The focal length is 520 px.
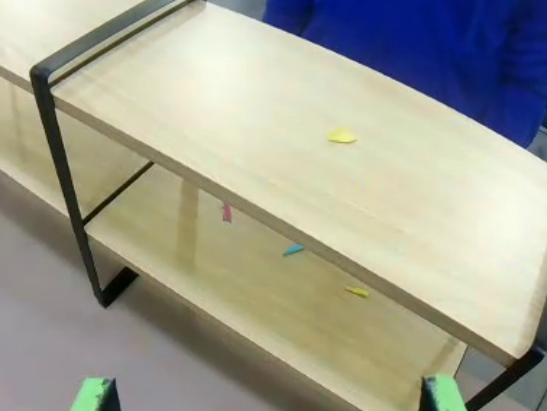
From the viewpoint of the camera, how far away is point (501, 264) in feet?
1.079

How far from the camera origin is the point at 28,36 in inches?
17.33

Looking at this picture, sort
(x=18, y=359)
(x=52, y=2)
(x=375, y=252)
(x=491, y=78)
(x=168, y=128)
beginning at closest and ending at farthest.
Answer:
(x=375, y=252)
(x=168, y=128)
(x=52, y=2)
(x=18, y=359)
(x=491, y=78)

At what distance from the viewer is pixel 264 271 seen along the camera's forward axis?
51.5 cm

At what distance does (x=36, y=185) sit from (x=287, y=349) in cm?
33.6

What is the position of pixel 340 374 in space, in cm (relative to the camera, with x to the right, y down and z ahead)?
(6.2, 15.1, 45.1)

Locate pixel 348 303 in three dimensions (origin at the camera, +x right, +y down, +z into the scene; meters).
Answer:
(0.073, 0.094, 0.500)

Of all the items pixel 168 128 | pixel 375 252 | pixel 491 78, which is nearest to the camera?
pixel 375 252

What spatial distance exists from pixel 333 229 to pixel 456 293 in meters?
0.088

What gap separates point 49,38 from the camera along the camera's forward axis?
0.440 m

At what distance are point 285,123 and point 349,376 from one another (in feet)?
0.756

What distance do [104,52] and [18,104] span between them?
0.979ft

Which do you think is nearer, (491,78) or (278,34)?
(278,34)

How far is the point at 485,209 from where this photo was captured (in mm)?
360

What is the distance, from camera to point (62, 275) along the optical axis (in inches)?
26.12

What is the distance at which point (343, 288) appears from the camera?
511mm

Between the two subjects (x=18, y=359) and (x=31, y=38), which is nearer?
(x=31, y=38)

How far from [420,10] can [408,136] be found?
0.302m

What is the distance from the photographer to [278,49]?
453 millimetres

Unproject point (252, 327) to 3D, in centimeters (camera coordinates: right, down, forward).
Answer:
(-1.9, 11.2, 47.2)

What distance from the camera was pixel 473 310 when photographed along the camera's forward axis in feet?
0.989

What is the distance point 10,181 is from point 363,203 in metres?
0.427

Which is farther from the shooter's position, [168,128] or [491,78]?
[491,78]
